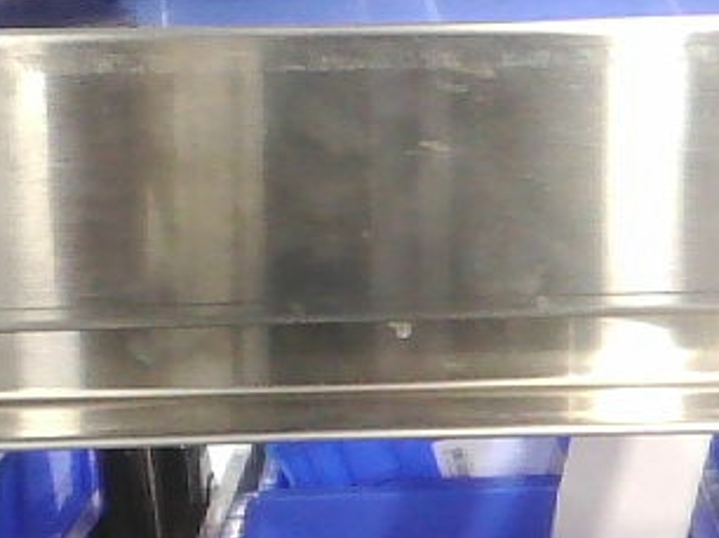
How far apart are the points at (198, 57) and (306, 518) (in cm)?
67.3
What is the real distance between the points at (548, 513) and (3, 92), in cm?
68.1
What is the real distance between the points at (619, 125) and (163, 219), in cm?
10.7
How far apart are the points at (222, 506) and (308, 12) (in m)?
0.825
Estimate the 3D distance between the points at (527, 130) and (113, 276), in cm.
10.2
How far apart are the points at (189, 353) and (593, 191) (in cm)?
11.6
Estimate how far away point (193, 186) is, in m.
0.264
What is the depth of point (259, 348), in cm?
30.6
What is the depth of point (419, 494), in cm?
89.3
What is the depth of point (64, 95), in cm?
25.9
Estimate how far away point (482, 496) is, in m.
0.889
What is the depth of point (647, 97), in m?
0.261
